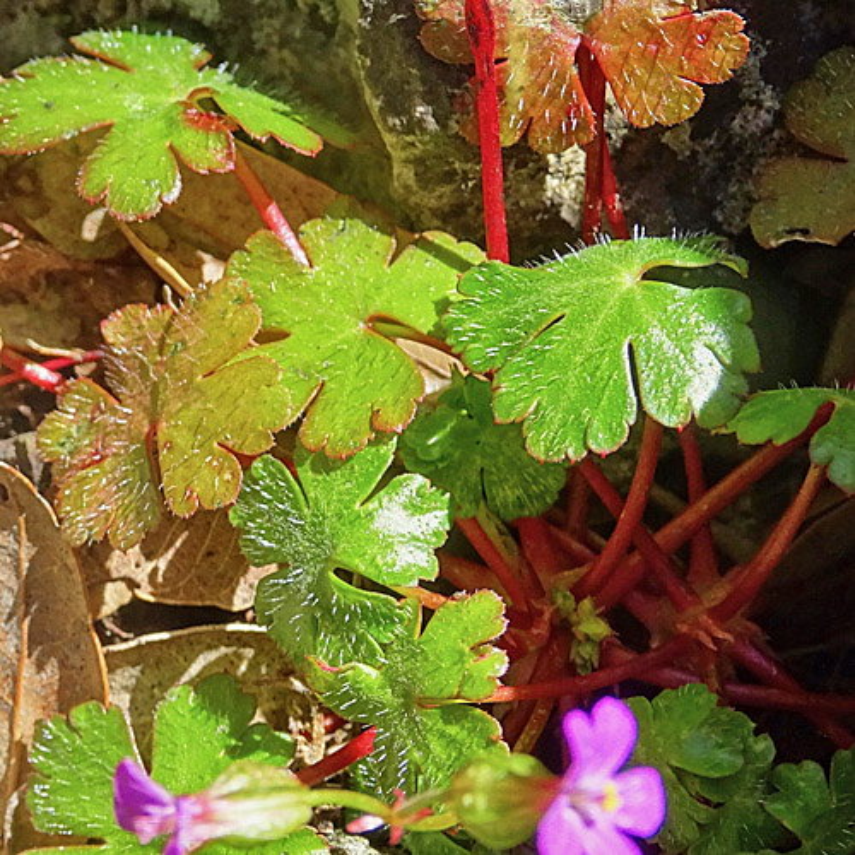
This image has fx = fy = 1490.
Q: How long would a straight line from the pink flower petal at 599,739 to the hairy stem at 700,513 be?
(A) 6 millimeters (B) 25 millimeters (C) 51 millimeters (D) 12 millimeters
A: C
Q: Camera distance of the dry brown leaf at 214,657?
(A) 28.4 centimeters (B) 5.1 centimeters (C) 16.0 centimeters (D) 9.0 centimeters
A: C
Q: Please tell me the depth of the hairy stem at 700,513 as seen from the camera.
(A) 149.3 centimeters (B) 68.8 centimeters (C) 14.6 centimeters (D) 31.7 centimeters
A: C
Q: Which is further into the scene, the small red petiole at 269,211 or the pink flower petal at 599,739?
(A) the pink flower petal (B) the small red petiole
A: B
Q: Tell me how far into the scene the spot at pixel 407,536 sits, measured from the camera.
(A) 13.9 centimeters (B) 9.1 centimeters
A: A
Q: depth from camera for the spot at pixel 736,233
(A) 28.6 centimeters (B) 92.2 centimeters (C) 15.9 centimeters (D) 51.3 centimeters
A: C
